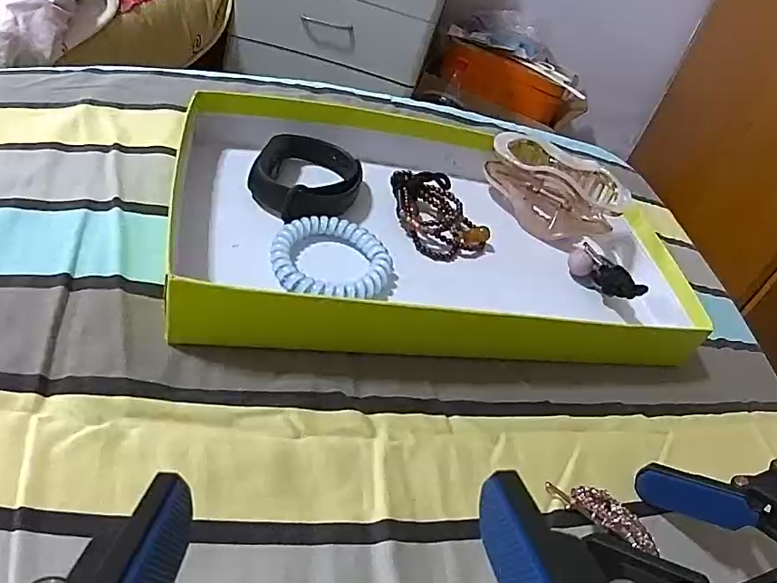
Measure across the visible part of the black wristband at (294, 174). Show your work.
Actual size ≈ 5.2 cm
Edges: (257, 156), (351, 203)
Size in pixels = √((351 − 257)² + (203 − 156)²) = 105 px
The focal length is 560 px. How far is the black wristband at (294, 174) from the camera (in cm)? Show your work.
Distance = focal length × actual size / size in pixels = 560 × 5.2 / 105 = 27.7 cm
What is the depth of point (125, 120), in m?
0.297
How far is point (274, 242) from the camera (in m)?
0.244
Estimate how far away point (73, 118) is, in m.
0.289
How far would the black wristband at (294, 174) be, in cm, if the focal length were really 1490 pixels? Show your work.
Distance = focal length × actual size / size in pixels = 1490 × 5.2 / 105 = 73.8 cm
